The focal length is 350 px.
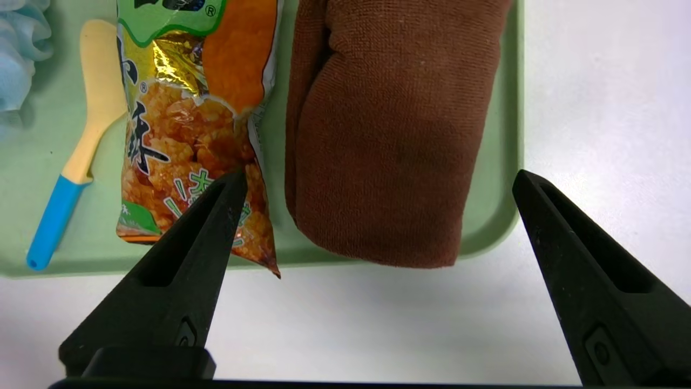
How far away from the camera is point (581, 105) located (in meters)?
0.174

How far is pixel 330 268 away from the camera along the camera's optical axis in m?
0.226

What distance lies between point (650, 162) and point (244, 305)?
256 millimetres

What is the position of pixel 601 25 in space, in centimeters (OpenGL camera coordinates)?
(11.9, 8.1, -16.2)

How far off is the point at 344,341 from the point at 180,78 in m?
0.191

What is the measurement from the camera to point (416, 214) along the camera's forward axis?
14.4cm

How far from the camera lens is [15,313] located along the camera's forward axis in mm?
291

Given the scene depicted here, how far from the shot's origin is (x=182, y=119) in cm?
14.2

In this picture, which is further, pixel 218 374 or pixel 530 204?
pixel 218 374

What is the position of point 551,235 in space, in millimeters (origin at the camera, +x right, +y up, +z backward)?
(55, -10, -94)

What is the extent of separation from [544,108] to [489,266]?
0.304 ft

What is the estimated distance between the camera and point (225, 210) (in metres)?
0.101

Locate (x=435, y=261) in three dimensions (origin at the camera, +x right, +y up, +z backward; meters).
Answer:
(0.039, -0.029, -0.156)

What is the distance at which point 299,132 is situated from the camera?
0.152 meters

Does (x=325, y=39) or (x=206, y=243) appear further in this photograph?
(x=325, y=39)

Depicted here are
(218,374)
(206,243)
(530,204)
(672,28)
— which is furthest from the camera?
(218,374)

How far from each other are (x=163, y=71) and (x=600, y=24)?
0.195 m

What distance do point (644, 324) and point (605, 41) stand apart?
15.5cm

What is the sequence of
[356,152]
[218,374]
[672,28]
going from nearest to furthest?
1. [356,152]
2. [672,28]
3. [218,374]

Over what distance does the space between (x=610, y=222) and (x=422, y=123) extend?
13.6cm

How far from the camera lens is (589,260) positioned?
0.256ft

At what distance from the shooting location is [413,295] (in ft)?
0.728

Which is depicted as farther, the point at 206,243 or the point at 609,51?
the point at 609,51
